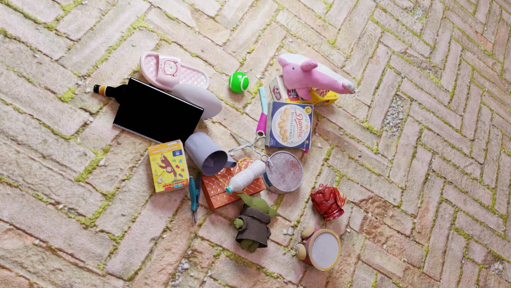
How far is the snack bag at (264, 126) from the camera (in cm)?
120.8
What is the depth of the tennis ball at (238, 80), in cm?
117.4
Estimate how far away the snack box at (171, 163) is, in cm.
99.5
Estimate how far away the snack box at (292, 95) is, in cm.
127.3
